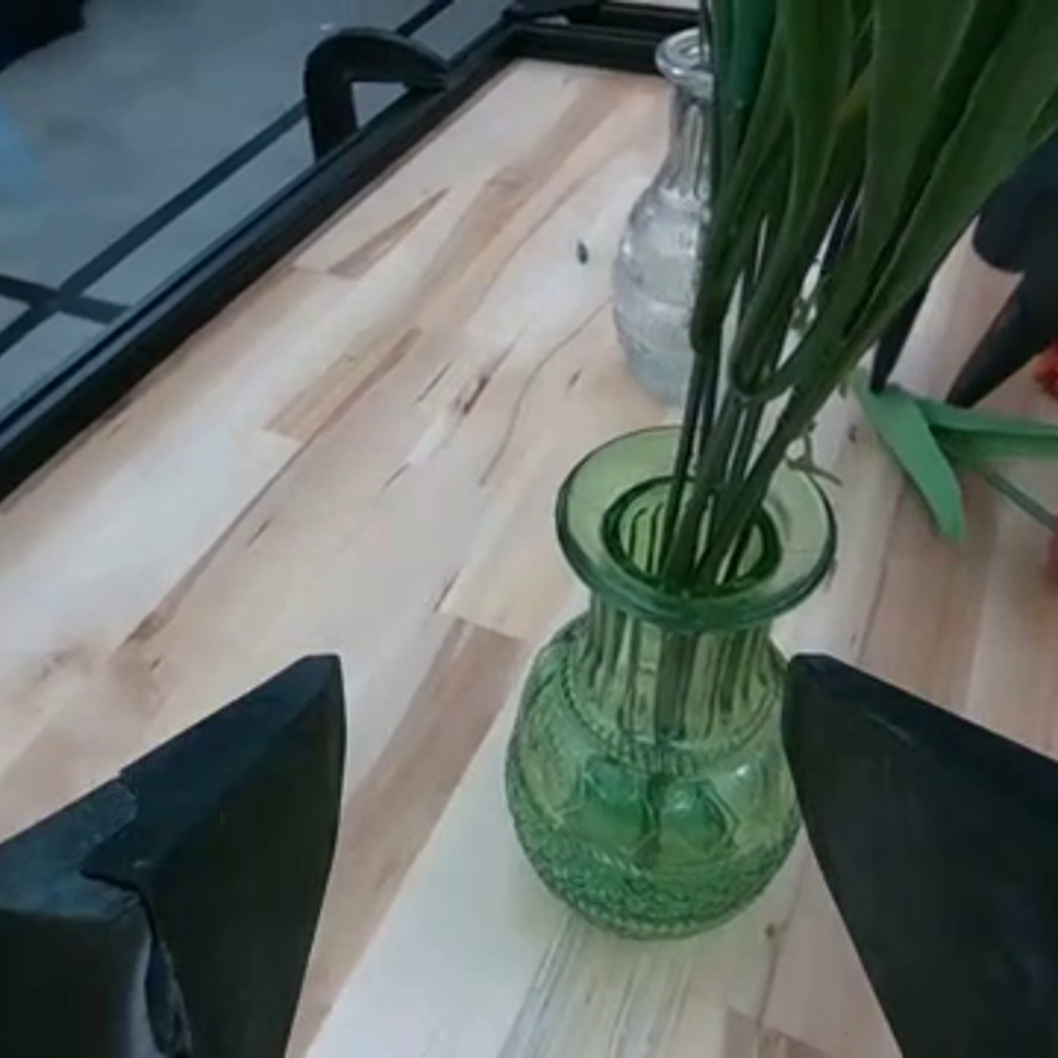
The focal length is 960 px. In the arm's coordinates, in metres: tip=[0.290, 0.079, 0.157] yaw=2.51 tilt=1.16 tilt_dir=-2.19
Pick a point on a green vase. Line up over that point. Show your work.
Green vase: pixel (653, 806)
Spot straight below the gripper: below the image
Offset right in the image ≈ 0.025 m
Offset up in the image ≈ 0.044 m
Image right, in the arm's axes = (cos(yaw), sin(yaw)) = (cos(2.51), sin(2.51)) = (-0.807, 0.590)
Image up, in the arm's axes = (-sin(yaw), cos(yaw)) = (-0.590, -0.807)
Move = offset right · image right + offset up · image up = 0.025 · (-0.807, 0.590) + 0.044 · (-0.590, -0.807) = (-0.046, -0.021) m
New position = tip + move = (0.290, 0.079) + (-0.046, -0.021) = (0.244, 0.058) m
Distance to move = √((-0.046)² + (-0.021)²) = 0.051 m
Already lined up (within 0.02 m)? 0.051 ≥ 0.02, so no
